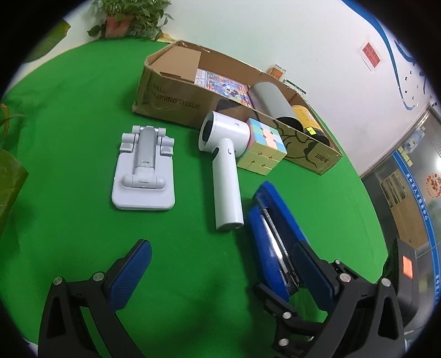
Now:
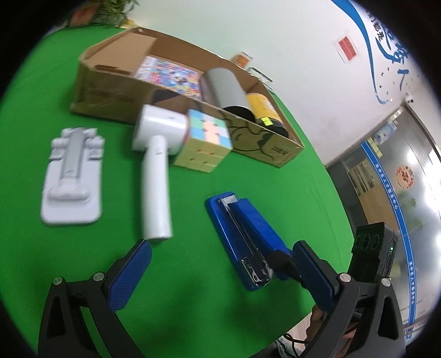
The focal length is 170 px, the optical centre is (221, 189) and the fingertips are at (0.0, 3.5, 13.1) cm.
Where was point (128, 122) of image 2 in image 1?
[191, 126]
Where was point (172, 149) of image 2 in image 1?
[237, 152]
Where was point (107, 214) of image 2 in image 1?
[180, 203]
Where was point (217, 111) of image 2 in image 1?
[272, 120]
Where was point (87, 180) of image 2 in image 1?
[161, 172]
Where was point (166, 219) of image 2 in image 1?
[239, 209]
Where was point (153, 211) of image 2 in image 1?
[229, 201]
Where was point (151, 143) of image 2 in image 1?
[222, 145]
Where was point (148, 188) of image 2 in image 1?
[222, 181]
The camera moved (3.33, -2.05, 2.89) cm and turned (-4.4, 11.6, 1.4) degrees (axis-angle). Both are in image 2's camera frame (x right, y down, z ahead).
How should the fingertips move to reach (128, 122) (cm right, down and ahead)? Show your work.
Match in image 1: (191, 126)
Lens distortion: too large to triangulate
Depth ≈ 20.3 cm
Right of the camera ≈ -13.3 cm
Down from the camera ≈ -9.6 cm
From the fingertips = (right, down, depth) - fingertips = (-13.3, -9.6, 20.3) - (0.0, 3.5, 13.1) = (-13.3, -13.1, 7.2) cm
Between the fingers? no
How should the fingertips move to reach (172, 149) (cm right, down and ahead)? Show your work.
Match in image 1: (237, 152)
Lens distortion: too large to triangulate
Depth ≈ 19.5 cm
Right of the camera ≈ -6.0 cm
Down from the camera ≈ -4.8 cm
From the fingertips = (right, down, depth) - fingertips = (-6.0, -4.8, 19.5) - (0.0, 3.5, 13.1) = (-6.0, -8.3, 6.4) cm
Between the fingers? no
